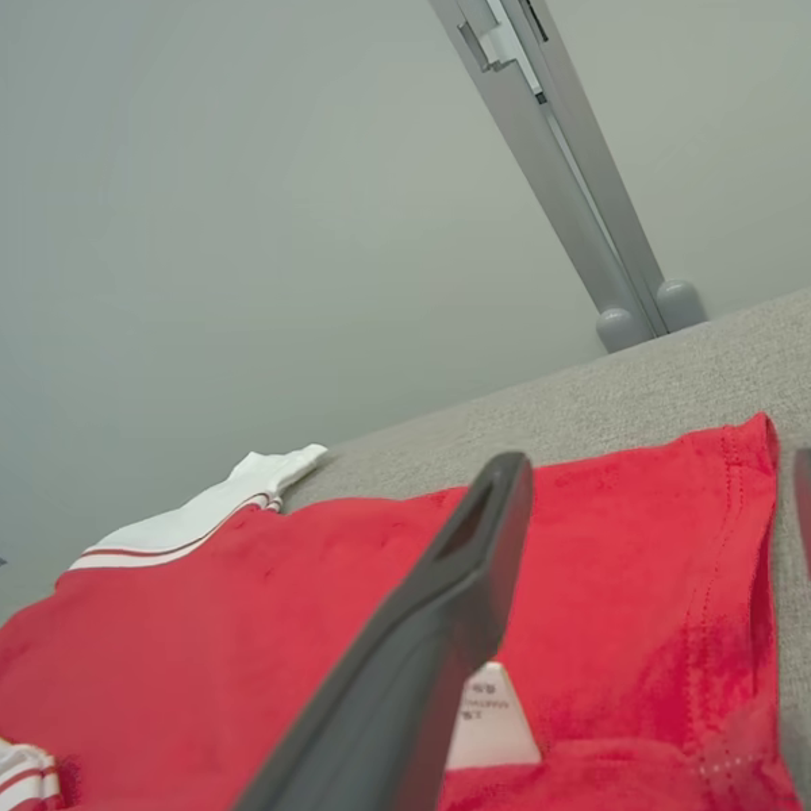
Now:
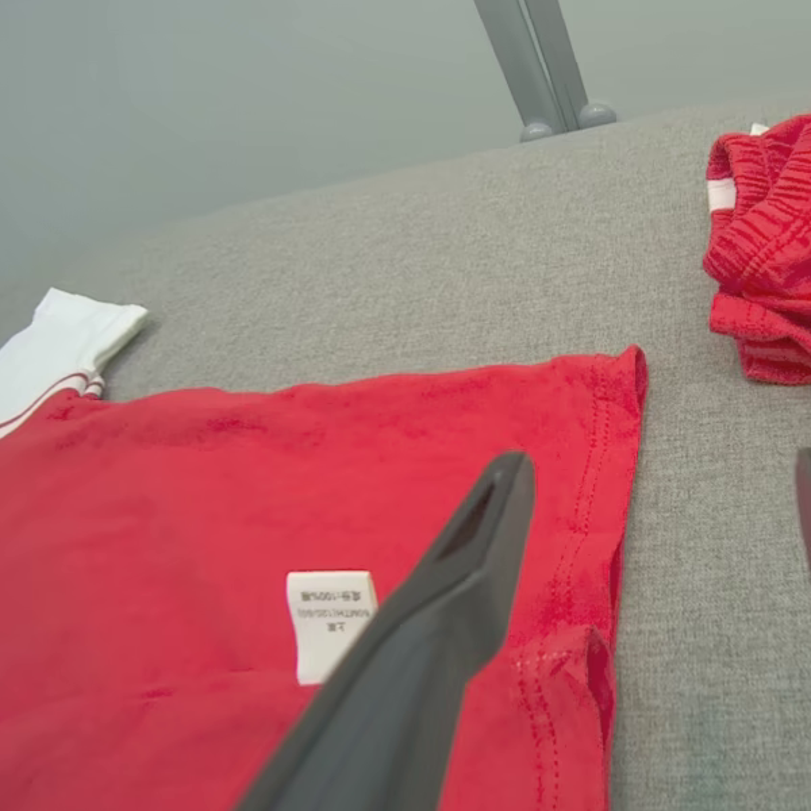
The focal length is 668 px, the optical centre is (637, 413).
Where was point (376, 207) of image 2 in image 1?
[450, 465]
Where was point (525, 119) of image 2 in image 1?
[600, 307]
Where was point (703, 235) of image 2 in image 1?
out of view
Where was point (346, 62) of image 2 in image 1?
[411, 276]
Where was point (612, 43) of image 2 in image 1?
[690, 219]
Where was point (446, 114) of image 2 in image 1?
[517, 313]
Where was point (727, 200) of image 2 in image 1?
out of view
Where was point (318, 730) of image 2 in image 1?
on the gripper
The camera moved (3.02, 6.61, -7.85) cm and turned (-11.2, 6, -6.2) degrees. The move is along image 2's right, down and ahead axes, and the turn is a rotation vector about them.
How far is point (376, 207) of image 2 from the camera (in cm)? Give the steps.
Match in image 1: (450, 465)
Lens distortion: small
Corrected for the turn = (450, 465) rotated by (11.2, -6, 6.2) degrees = (373, 308)
Disparity in y = 308 - 207 = 101 px
Pixels from centre = 308 - 413 = -105 px
Depth = (focal length * move down - pixels from centre * move ahead) / disparity = (668 * 6.61 - (-105) * (-7.85)) / 101 = (4415.48 - 824.25) / 101 = 3591.23 / 101 = 35.6 cm
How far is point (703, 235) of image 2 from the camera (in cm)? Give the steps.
Match in image 1: out of view, so can't triangulate
Estimated depth ≈ 27.4 cm
